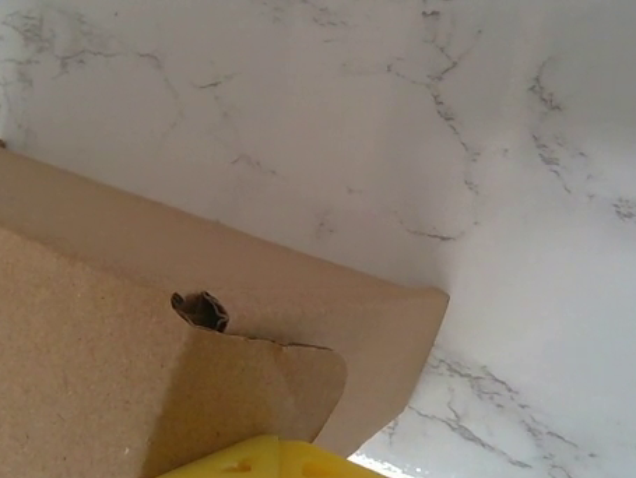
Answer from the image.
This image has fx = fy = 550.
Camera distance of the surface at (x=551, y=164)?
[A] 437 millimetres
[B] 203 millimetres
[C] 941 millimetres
[B] 203 millimetres
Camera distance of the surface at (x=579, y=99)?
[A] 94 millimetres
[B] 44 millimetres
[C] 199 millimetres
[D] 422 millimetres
[C] 199 millimetres
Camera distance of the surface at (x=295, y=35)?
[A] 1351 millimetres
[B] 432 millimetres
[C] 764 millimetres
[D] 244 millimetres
[D] 244 millimetres
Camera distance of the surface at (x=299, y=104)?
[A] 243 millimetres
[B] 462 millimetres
[A] 243 millimetres
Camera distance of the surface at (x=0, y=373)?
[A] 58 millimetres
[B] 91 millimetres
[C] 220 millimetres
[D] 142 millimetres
[B] 91 millimetres
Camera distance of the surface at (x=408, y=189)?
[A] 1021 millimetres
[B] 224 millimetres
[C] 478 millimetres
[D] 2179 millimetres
[B] 224 millimetres
